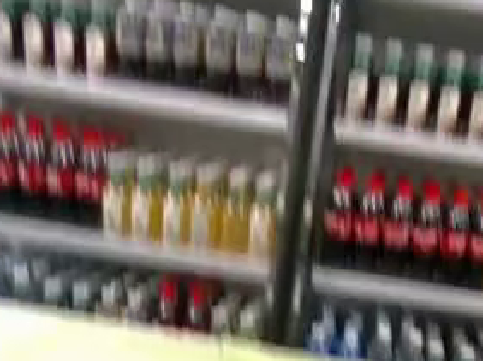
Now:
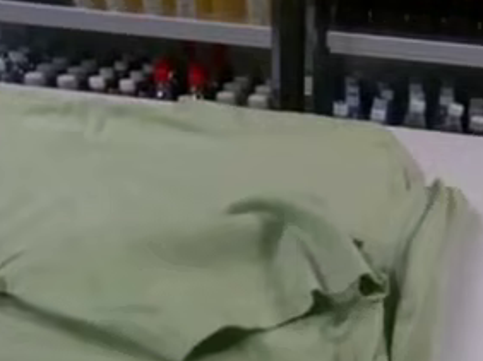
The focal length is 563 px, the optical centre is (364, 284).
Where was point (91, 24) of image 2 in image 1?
[115, 249]
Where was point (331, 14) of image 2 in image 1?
[316, 255]
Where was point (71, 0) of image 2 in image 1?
[101, 232]
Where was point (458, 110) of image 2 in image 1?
[418, 335]
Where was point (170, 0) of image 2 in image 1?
[186, 238]
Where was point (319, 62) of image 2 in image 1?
[305, 293]
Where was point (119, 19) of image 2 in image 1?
[139, 247]
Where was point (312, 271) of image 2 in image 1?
out of view
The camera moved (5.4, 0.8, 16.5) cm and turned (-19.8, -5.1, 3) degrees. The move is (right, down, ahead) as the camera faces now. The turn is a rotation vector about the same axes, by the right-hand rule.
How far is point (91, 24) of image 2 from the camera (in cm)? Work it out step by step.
Match in image 1: (115, 249)
Lens distortion: small
Corrected for the turn = (115, 249) rotated by (19.8, 5.1, -3) degrees = (149, 59)
Disparity in x = 149 - 91 = 58 px
Pixels from centre = 149 - 364 = -215 px
Depth = (focal length * move right - pixels from centre * move ahead) / disparity = (563 * 5.4 - (-215) * 16.5) / 58 = (3040.2 - (-3547.5)) / 58 = 6587.7 / 58 = 113.6 cm
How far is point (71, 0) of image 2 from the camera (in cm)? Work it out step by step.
Match in image 1: (101, 232)
Lens distortion: small
Corrected for the turn = (101, 232) rotated by (19.8, 5.1, -3) degrees = (132, 41)
Disparity in x = 132 - 71 = 61 px
Pixels from centre = 132 - 364 = -232 px
Depth = (focal length * move right - pixels from centre * move ahead) / disparity = (563 * 5.4 - (-232) * 16.5) / 61 = (3040.2 - (-3828)) / 61 = 6868.2 / 61 = 112.6 cm
